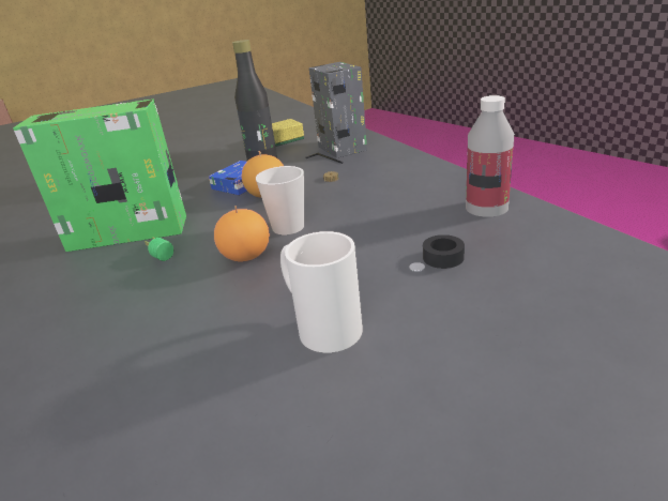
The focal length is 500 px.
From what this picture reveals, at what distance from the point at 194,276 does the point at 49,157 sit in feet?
0.867

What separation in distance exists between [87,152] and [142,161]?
7.3cm

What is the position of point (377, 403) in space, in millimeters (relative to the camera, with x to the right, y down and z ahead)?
(38, 133, 440)

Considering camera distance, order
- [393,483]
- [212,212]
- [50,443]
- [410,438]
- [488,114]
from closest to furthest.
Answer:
[393,483], [410,438], [50,443], [488,114], [212,212]

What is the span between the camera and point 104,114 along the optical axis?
0.679m

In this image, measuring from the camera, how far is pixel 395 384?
45.6 centimetres

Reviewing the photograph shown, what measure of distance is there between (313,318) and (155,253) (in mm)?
309

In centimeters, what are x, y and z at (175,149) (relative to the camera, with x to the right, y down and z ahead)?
(-36.7, -23.3, 116.2)

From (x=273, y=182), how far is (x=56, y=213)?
12.47 inches

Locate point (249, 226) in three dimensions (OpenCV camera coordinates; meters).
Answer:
(-0.107, -0.031, 0.643)

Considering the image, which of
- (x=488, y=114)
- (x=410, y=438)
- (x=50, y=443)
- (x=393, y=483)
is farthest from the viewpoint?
(x=488, y=114)

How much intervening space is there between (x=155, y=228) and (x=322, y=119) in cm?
41.2

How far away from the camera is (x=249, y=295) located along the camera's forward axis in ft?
1.985

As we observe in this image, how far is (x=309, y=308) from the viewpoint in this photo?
0.480 m

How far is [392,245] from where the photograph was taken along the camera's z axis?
0.674 meters

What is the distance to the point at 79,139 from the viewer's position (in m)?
0.683

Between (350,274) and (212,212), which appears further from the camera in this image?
(212,212)

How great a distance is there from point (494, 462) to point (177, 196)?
596 mm

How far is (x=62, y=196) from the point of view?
2.353 ft

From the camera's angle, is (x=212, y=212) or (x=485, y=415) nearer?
(x=485, y=415)

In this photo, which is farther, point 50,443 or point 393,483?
point 50,443

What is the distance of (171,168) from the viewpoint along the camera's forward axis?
2.545 feet

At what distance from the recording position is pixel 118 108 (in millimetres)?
699
